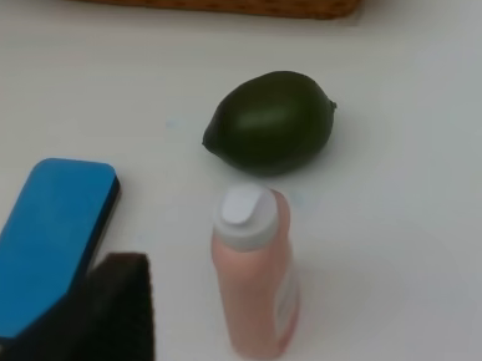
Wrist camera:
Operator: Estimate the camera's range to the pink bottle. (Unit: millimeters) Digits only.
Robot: 311
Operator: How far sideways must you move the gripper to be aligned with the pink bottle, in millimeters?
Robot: 33 left
